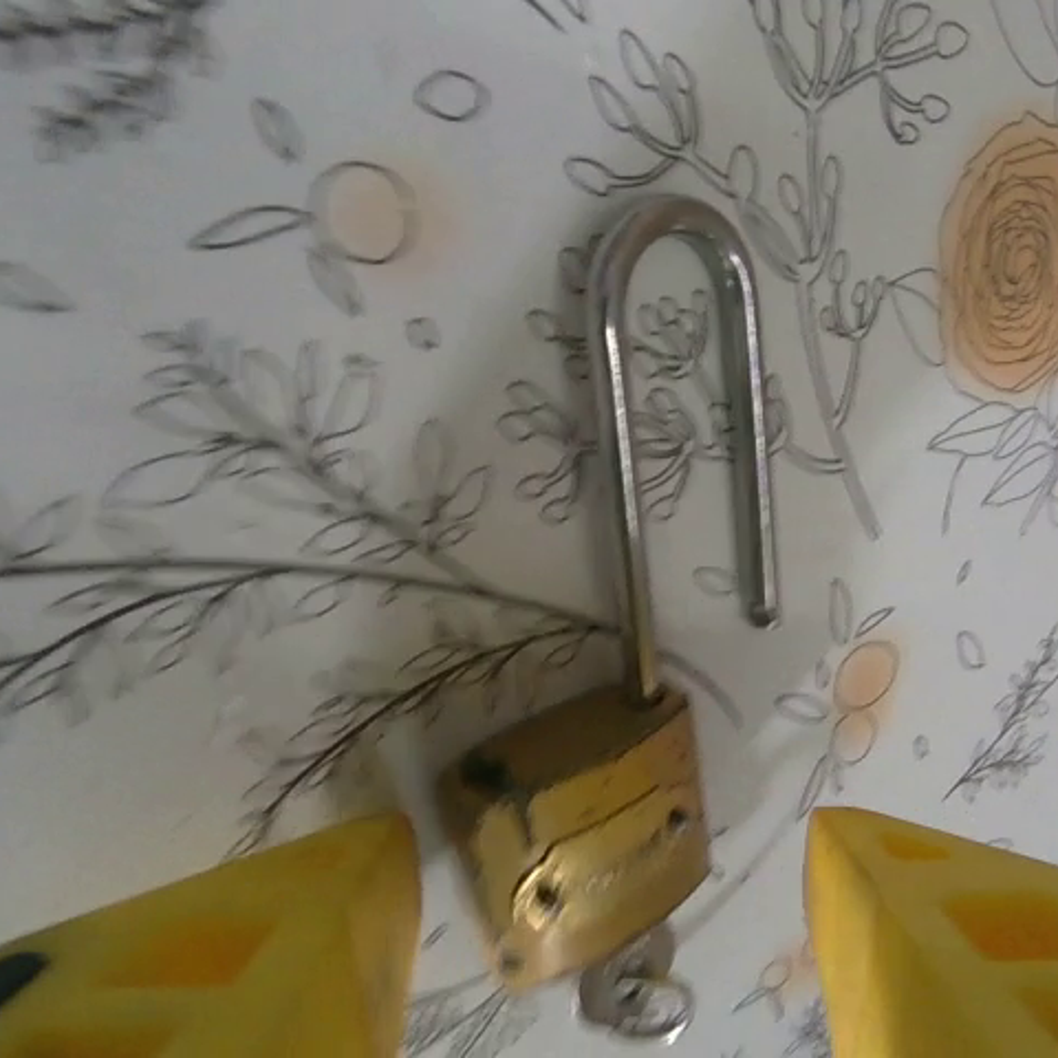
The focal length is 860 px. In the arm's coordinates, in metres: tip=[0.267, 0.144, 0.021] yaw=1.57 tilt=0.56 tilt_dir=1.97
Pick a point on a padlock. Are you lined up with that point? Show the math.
Padlock: at (576, 814)
Spot straight below the gripper: (614, 856)
Gap right in the image ≈ -0.005 m
Gap up in the image ≈ 0.007 m
Image right, in the arm's axes = (cos(yaw), sin(yaw)) = (cos(1.57), sin(1.57)) = (0.001, 1.000)
Image up, in the arm's axes = (-sin(yaw), cos(yaw)) = (-1.000, 0.001)
Move = gap right × image right + gap up × image up = -0.005 × (0.001, 1.000) + 0.007 × (-1.000, 0.001) = (-0.007, -0.005) m
Target = tip + move = (0.267, 0.144) + (-0.007, -0.005) = (0.260, 0.139) m
Length of the move = √((-0.007)² + (-0.005)²) = 0.009 m
Lined up (within 0.02 m)? 0.009 < 0.02, so yes
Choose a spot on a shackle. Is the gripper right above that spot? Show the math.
Shackle: at (664, 214)
Spot straight below the gripper: (614, 856)
Gap right in the image ≈ 0.013 m
Gap up in the image ≈ 0.067 m
Image right, in the arm's axes = (cos(yaw), sin(yaw)) = (cos(1.57), sin(1.57)) = (0.001, 1.000)
Image up, in the arm's axes = (-sin(yaw), cos(yaw)) = (-1.000, 0.001)
Move = gap right × image right + gap up × image up = 0.013 × (0.001, 1.000) + 0.067 × (-1.000, 0.001) = (-0.067, 0.013) m
Target = tip + move = (0.267, 0.144) + (-0.067, 0.013) = (0.200, 0.157) m
Length of the move = √((-0.067)² + 0.013²) = 0.068 m
Lined up (within 0.02 m)? 0.068 ≥ 0.02, so no
